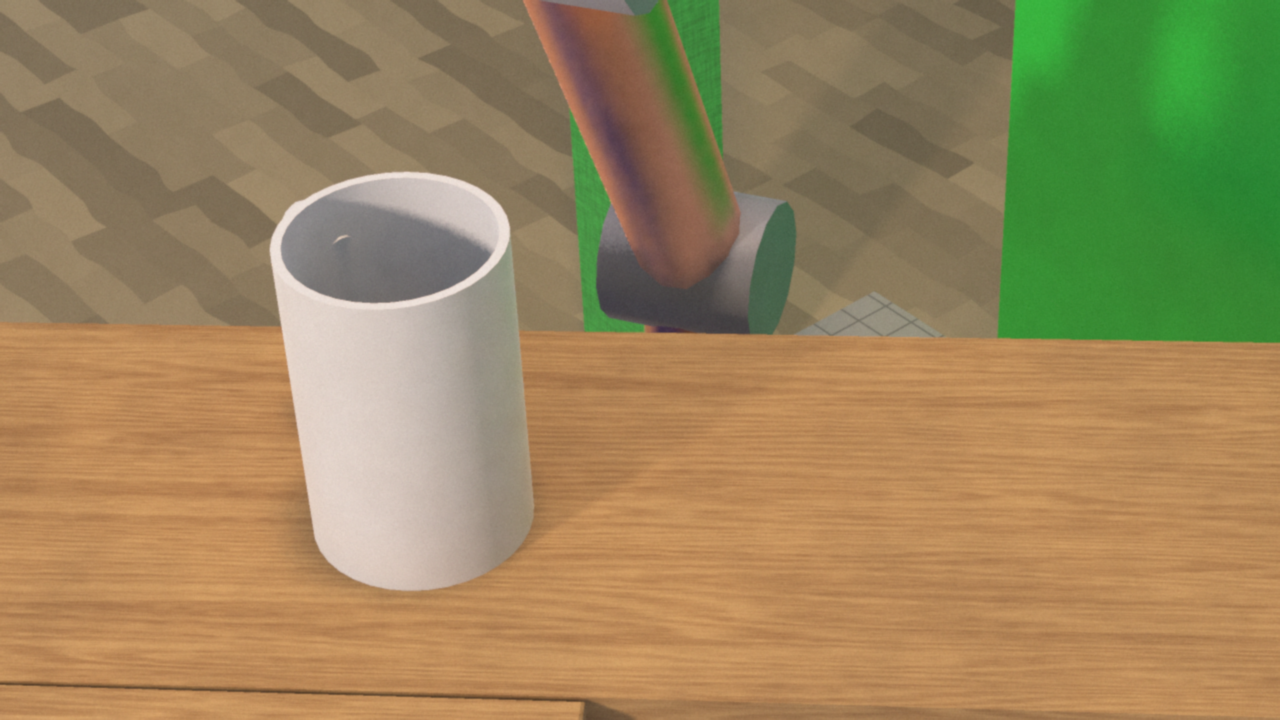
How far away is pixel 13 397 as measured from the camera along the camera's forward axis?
0.874 meters

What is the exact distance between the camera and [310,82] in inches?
119.05

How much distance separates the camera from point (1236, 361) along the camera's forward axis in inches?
33.95

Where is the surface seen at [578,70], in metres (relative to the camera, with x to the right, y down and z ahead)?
(-0.021, -0.099, 0.881)

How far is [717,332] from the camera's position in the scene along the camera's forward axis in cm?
102.9

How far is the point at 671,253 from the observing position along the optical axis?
3.259ft

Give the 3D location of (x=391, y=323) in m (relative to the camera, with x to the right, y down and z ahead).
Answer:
(-0.070, -0.010, 0.727)

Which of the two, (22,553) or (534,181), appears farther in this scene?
(534,181)

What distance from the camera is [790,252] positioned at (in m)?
1.055

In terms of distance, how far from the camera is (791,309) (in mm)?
2630

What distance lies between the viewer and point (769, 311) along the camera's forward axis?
1.042 meters

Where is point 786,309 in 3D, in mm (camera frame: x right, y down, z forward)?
(150, -52, 2631)

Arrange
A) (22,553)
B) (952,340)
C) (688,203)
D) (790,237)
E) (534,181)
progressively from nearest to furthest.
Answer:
(22,553) → (952,340) → (688,203) → (790,237) → (534,181)

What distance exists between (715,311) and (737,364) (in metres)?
0.148

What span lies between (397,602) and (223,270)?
6.507ft

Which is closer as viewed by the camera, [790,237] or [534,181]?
[790,237]

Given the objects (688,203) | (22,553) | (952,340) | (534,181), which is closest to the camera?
(22,553)

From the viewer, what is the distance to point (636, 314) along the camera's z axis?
1.039 m

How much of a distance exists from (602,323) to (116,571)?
1627 millimetres

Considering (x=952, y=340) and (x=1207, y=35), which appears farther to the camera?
(x=1207, y=35)

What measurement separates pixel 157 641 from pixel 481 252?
0.501ft

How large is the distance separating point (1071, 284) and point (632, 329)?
108.3 cm

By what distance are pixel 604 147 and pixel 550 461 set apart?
5.68 inches
